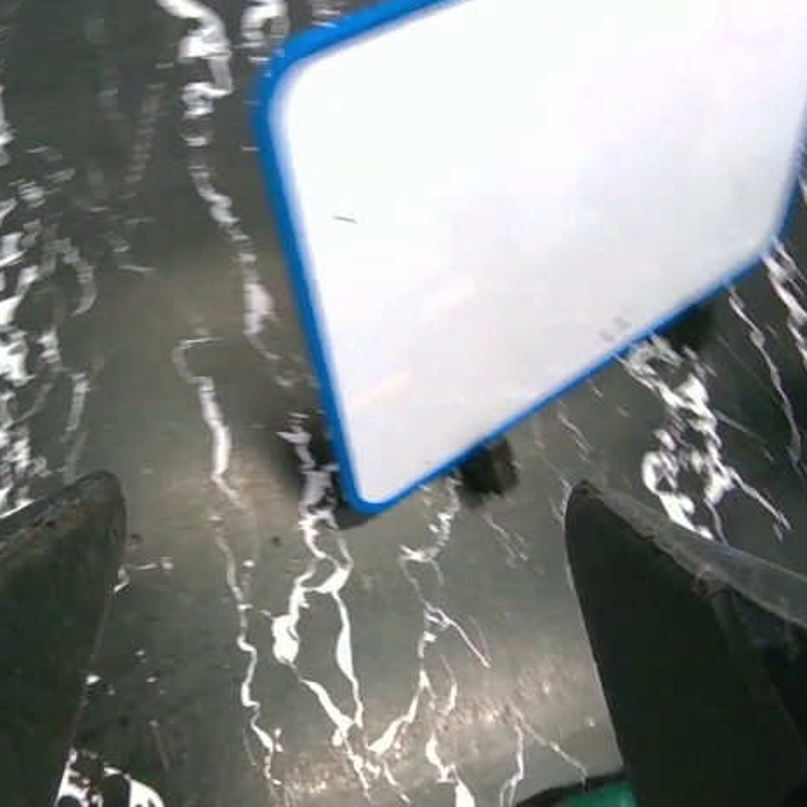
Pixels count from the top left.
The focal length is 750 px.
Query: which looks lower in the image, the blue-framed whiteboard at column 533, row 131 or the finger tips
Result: In the image, the finger tips appear lower than the blue-framed whiteboard at column 533, row 131.
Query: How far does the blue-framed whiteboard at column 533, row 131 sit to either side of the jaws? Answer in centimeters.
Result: With respect to the gripper tips, the lateral displacement of the blue-framed whiteboard is 6.6 centimetres to the right.
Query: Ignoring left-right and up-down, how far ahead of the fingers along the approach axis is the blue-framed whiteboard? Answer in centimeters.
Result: Measured along the approach axis, the fingertips are short of the blue-framed whiteboard by 16.1 centimetres.
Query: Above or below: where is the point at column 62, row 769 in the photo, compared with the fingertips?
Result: The point at column 62, row 769 appears below the fingertips in the photo.
